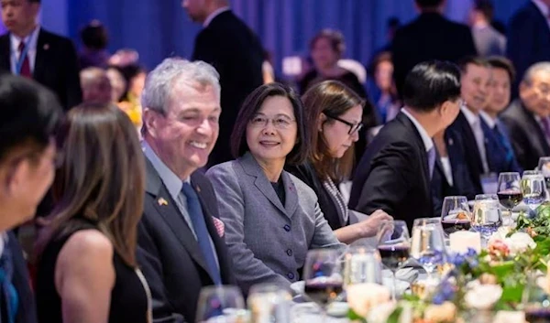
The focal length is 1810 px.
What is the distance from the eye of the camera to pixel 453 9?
747 inches

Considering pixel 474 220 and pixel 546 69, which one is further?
pixel 546 69

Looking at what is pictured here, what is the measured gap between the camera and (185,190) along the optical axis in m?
4.76

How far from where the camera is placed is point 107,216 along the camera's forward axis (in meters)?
3.86

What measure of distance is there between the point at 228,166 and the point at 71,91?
13.9 feet

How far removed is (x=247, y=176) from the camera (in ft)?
18.5

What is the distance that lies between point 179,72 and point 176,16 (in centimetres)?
1368

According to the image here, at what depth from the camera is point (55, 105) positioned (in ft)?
10.8

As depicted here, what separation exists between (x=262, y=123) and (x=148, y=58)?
12732 millimetres

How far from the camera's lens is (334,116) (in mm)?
6748

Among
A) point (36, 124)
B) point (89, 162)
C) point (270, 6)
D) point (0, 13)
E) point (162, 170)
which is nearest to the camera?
point (36, 124)

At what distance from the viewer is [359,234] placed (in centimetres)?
628

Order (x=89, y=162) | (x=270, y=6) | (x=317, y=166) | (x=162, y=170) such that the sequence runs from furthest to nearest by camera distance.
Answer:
(x=270, y=6) → (x=317, y=166) → (x=162, y=170) → (x=89, y=162)

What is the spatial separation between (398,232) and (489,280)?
67cm

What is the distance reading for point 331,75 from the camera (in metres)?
13.4

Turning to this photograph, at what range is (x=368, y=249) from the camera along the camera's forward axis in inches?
155

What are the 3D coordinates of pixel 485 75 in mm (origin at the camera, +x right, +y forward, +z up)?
(1196, 10288, 490)

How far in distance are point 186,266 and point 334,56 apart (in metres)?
10.1

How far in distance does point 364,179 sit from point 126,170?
3.64 meters

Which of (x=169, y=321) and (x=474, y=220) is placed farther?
(x=474, y=220)

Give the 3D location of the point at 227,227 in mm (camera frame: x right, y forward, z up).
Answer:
(-142, 5433, -198)

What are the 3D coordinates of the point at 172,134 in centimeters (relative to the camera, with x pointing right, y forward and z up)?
(-27, 470, 7)

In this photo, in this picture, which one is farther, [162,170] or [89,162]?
[162,170]
